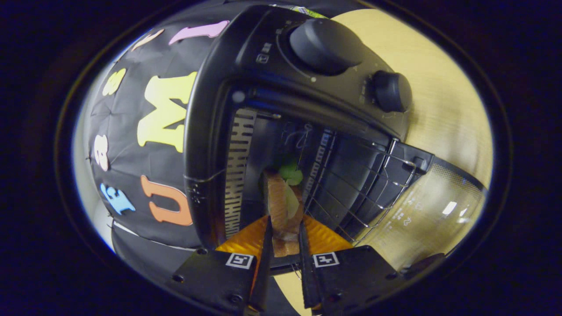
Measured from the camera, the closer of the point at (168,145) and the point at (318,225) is the point at (318,225).
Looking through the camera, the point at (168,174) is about 0.425 m away.
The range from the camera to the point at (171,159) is 0.416 m.
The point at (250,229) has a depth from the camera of 0.104 m.
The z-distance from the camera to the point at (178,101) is 0.366 m.
